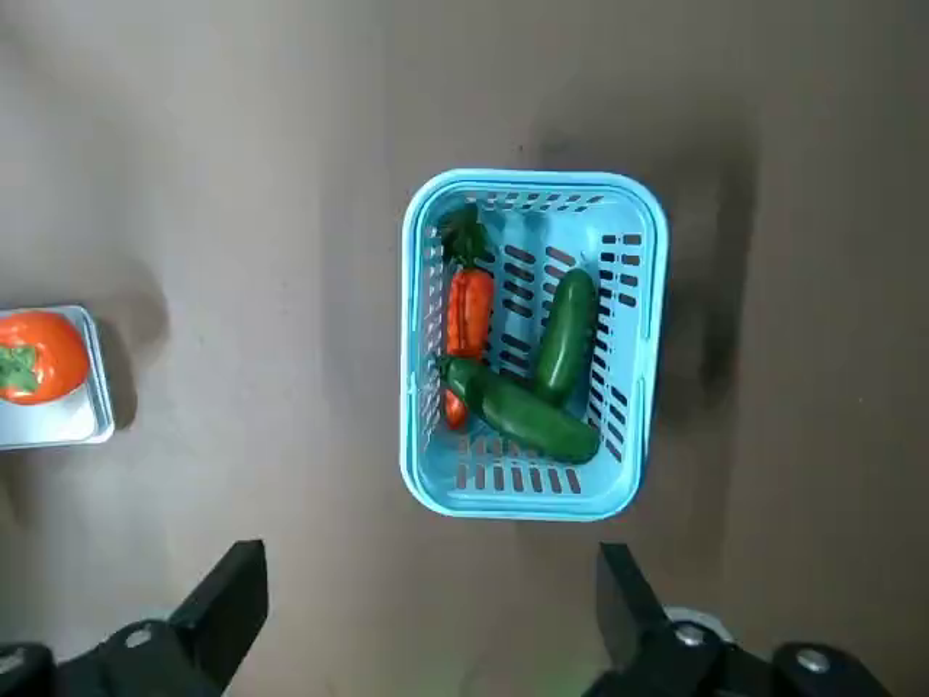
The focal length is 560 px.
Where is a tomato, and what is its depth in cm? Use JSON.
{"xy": [44, 355], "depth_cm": 50.0}
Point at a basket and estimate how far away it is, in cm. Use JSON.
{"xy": [553, 221], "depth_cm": 56.0}
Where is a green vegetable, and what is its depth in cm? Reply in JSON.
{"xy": [537, 424], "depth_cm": 52.3}
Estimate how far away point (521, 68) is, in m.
0.53
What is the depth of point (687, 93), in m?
0.54
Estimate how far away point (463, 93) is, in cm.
53.9
